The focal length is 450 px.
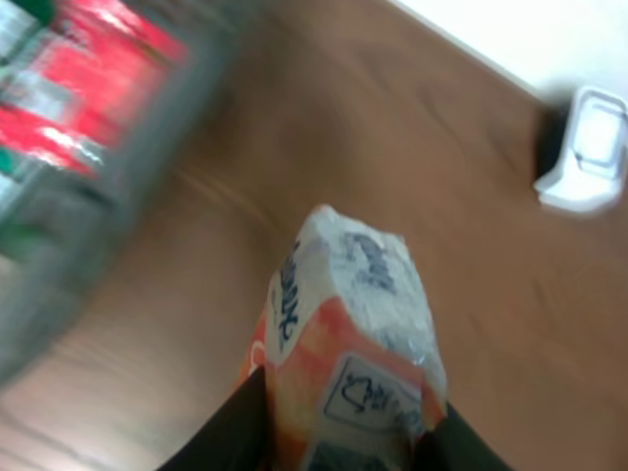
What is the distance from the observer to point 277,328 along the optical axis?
0.09 meters

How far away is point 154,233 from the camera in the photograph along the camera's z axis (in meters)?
0.43

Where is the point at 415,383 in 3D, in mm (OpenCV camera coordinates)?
(16, 24, 72)

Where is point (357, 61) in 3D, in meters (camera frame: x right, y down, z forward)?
(0.052, -0.210, 0.533)

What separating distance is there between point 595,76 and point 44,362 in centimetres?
67.2

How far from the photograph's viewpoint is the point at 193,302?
42.6cm

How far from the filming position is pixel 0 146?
0.36m

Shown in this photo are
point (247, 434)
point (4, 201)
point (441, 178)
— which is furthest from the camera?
point (441, 178)

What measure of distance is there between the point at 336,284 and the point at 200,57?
1.352ft

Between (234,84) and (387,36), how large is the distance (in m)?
0.21

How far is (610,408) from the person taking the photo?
53.2 cm

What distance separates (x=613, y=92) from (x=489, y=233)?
246 mm

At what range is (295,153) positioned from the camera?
0.49m

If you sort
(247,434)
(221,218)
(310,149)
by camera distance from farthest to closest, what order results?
(310,149)
(221,218)
(247,434)

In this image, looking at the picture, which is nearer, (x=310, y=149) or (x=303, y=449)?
(x=303, y=449)

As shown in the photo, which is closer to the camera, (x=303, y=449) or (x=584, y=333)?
(x=303, y=449)

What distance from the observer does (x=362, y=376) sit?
0.235ft

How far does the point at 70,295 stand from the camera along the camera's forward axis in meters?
0.39

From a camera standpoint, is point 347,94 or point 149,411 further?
point 347,94

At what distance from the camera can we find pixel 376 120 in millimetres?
523

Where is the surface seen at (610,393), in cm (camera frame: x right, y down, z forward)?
(36.7, 19.5, 53.7)

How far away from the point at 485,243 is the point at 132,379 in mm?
406

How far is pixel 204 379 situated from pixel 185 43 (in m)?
0.32
